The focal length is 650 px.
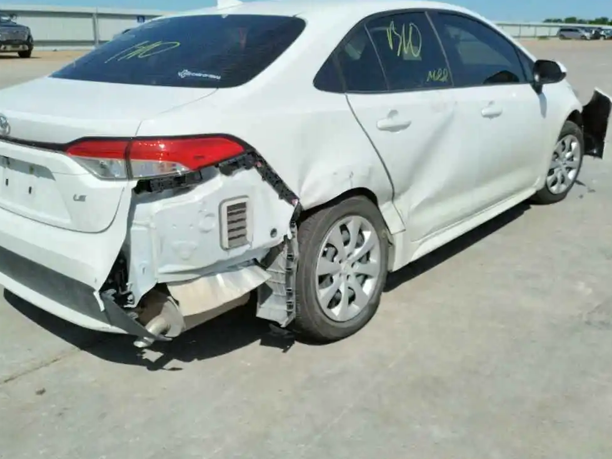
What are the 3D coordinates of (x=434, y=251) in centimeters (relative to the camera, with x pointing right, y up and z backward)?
(90, -15, -464)

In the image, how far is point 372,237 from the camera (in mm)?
3409

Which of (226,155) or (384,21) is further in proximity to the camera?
(384,21)

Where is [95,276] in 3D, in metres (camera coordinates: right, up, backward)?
(-0.84, -0.19, -2.58)

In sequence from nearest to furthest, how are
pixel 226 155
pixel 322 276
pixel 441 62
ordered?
pixel 226 155 → pixel 322 276 → pixel 441 62

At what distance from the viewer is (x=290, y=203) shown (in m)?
2.87

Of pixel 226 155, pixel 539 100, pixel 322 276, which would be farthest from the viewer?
pixel 539 100

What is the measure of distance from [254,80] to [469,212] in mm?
1979

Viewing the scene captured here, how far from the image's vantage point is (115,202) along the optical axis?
2.50 metres

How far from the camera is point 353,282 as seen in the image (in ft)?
11.0

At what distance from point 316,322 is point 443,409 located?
71 centimetres

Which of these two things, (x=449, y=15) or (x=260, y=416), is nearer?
(x=260, y=416)

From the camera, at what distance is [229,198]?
2.61m

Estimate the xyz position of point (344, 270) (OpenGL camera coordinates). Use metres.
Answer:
(0.19, -0.21, -3.30)

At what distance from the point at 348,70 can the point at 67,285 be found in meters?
1.69

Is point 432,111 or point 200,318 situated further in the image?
point 432,111

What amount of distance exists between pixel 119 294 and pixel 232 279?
48cm

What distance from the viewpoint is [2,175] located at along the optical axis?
118 inches

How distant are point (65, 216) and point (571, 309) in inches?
109

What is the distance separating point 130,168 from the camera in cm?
247

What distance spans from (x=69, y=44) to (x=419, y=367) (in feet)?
111

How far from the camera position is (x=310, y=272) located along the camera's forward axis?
10.0 ft

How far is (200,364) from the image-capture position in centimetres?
316
